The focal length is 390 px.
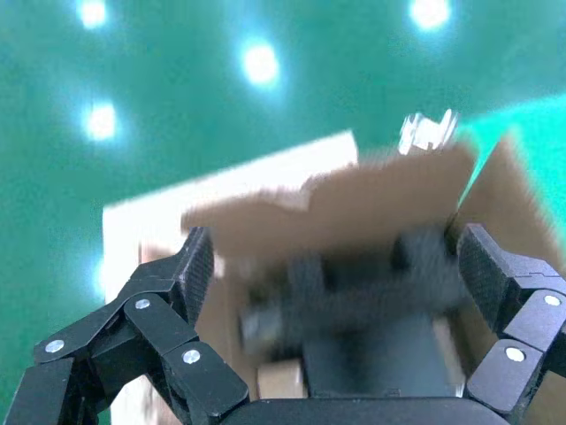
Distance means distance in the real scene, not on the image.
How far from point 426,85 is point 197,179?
0.324 metres

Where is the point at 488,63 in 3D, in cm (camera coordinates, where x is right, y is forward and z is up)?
(27.3, 49.2, 19.8)

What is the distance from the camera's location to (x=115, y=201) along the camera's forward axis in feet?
1.699

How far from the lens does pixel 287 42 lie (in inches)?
21.81

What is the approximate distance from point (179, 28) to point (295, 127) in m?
0.255

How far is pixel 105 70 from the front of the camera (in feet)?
1.939

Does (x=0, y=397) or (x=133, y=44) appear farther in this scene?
(x=133, y=44)

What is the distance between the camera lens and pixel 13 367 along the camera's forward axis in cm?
47.2

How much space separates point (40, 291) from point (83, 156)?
0.609 feet

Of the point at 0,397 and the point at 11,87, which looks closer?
the point at 0,397

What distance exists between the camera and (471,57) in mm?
498

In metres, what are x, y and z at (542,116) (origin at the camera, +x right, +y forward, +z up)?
(0.324, 0.456, 0.120)

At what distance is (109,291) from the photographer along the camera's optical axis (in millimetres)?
479

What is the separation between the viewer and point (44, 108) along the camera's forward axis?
0.587 m

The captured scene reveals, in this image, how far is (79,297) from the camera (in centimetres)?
48.5

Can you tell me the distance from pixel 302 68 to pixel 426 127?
191mm

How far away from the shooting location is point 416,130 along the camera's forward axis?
0.478 meters

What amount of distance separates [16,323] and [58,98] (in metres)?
0.319

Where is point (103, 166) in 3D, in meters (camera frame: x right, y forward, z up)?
(-0.241, 0.538, 0.061)

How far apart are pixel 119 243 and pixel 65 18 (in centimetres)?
40.3
